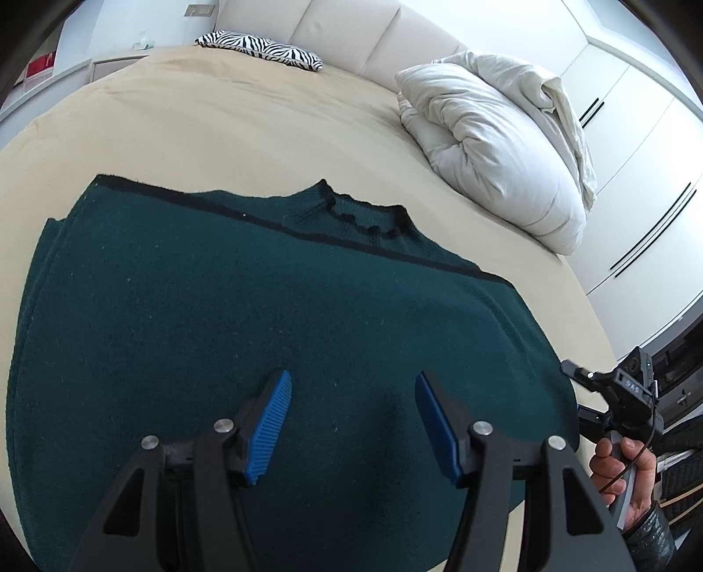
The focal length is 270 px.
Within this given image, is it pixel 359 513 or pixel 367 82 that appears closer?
pixel 359 513

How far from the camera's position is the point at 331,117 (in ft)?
1.345

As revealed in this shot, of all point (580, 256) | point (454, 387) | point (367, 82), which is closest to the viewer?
point (454, 387)

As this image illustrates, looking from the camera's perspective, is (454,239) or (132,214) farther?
(454,239)

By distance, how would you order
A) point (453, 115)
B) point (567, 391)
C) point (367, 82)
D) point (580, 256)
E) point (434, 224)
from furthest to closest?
1. point (580, 256)
2. point (367, 82)
3. point (453, 115)
4. point (434, 224)
5. point (567, 391)

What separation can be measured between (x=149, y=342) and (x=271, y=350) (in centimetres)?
5.9

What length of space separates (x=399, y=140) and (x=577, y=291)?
77.1 centimetres

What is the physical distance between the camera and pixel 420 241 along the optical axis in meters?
0.260

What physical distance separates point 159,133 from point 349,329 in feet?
0.907

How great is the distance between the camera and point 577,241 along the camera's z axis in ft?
1.989

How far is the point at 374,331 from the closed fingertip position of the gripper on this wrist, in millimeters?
35

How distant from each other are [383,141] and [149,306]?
50.1cm

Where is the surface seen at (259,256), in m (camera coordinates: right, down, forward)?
(-0.054, -0.028, 0.148)

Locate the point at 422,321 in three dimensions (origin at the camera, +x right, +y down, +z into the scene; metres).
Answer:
(0.049, 0.012, 0.185)

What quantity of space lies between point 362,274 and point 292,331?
73 millimetres

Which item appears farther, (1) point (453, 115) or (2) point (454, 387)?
(1) point (453, 115)

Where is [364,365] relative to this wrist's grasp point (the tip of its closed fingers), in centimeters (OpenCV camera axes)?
(0.7, -0.2, 1.2)

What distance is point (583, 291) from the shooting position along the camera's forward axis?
801mm

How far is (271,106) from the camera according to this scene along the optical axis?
1.074ft

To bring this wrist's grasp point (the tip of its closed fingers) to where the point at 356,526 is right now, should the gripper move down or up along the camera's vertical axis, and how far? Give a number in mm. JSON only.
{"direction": "down", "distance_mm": 68}

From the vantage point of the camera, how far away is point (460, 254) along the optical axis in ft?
1.006

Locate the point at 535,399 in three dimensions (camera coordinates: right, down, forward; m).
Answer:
(0.177, 0.092, 0.203)

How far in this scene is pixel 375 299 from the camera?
0.572 feet

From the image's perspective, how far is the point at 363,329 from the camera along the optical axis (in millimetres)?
154

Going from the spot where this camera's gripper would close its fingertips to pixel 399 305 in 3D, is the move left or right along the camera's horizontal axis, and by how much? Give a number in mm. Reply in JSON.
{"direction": "right", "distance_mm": 33}

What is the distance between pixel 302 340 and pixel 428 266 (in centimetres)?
15.9

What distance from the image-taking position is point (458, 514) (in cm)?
11.6
